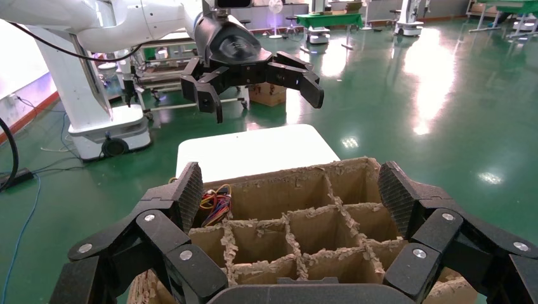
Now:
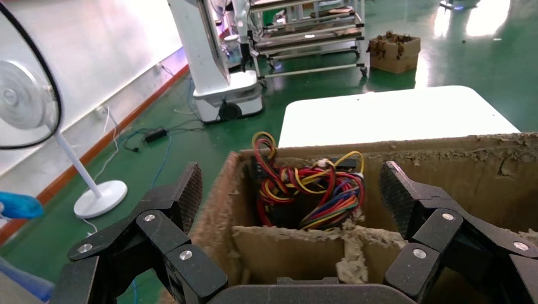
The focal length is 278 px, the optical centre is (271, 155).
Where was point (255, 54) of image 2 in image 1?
[141, 90]
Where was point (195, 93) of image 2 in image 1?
[71, 129]
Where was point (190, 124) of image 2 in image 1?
[64, 163]
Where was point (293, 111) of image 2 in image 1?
[187, 146]
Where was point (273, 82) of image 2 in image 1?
[159, 114]
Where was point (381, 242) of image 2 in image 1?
[240, 226]
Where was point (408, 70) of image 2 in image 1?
[280, 103]
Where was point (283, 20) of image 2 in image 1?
[165, 52]
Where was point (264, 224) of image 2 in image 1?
hidden
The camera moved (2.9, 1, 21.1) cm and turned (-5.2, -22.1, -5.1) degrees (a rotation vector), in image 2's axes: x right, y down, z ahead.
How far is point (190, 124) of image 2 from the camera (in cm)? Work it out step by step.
In image 1: (64, 163)
Lens distortion: small
Without the rotation = (64, 163) rotated by (5.2, 22.1, 5.1) degrees = (199, 127)
Parallax in x = 199 - 190 = 9 px, too small to triangulate
Estimated depth ≈ 271.8 cm
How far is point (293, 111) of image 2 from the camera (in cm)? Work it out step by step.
In image 1: (187, 146)
Lens distortion: small
Without the rotation = (187, 146) rotated by (5.2, 22.1, 5.1) degrees = (299, 119)
Parallax in y = 119 - 111 = 8 px, too small to triangulate
Estimated depth ≈ 94.2 cm
